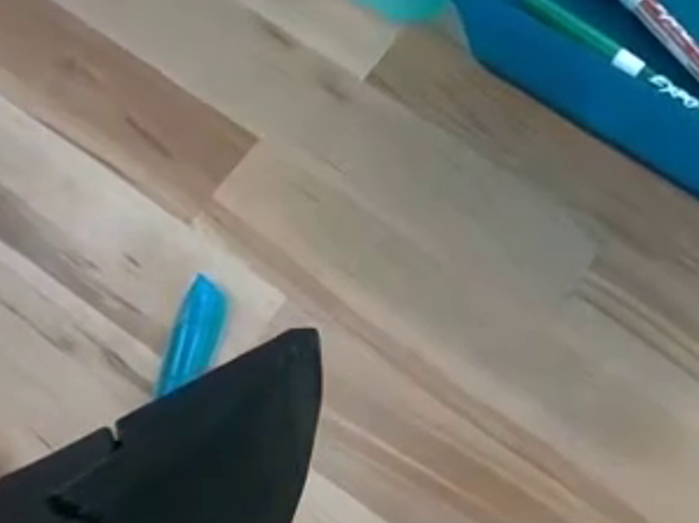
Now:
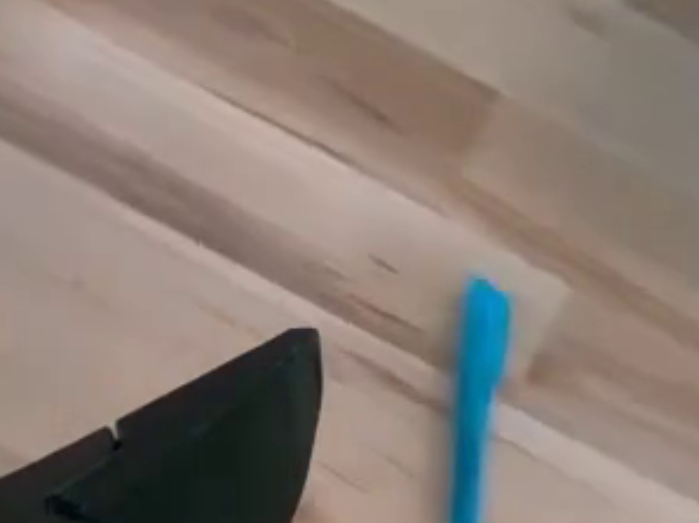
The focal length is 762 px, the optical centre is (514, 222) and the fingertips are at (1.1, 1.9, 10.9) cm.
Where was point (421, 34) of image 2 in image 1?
[207, 90]
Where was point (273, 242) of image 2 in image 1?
[49, 236]
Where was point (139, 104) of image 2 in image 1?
out of view
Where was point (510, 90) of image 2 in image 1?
[267, 137]
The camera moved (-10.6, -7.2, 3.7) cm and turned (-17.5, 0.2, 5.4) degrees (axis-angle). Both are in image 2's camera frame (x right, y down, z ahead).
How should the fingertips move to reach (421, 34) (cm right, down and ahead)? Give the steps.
Match in image 1: (207, 90)
Lens distortion: small
Corrected for the turn = (207, 90) rotated by (17.5, -0.2, -5.4) degrees = (148, -137)
Parallax in x = 148 - 421 = -273 px
Pixels from centre = 148 - 514 = -366 px
Depth = (focal length * move right - pixels from centre * move ahead) / parallax = (762 * (-10.6) - (-366) * 3.7) / (-273) = (-8077.2 - (-1354.2)) / (-273) = -6723 / (-273) = 24.6 cm
Right of the camera = (x - centre x) * depth / focal length = (421 - 514) * 24.6 / 762 = -3.0 cm
Down from the camera = (y - centre y) * depth / focal length = (34 - 222) * 24.6 / 762 = -6.1 cm
From the fingertips = (right, down, depth) - fingertips = (-3.0, -6.1, 24.6) - (1.1, 1.9, 10.9) = (-4.1, -8.0, 13.7) cm
If I closed now, would that point be between the fingertips? no
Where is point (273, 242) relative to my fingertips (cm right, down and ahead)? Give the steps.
Match in image 1: (49, 236)
Lens distortion: small
Corrected for the turn = (49, 236) rotated by (17.5, -0.2, -5.4) degrees = (22, 44)
Parallax in x = 22 - 273 = -251 px
Pixels from centre = 22 - 514 = -492 px
Depth = (focal length * move right - pixels from centre * move ahead) / parallax = (762 * (-10.6) - (-492) * 3.7) / (-251) = (-8077.2 - (-1820.4)) / (-251) = -6256.8 / (-251) = 24.9 cm
Right of the camera = (x - centre x) * depth / focal length = (273 - 514) * 24.9 / 762 = -7.9 cm
Down from the camera = (y - centre y) * depth / focal length = (242 - 222) * 24.9 / 762 = 0.7 cm
From the fingertips = (right, down, depth) - fingertips = (-7.9, 0.7, 24.9) - (1.1, 1.9, 10.9) = (-9.0, -1.2, 14.0) cm
If I closed now, would that point be between the fingertips? no
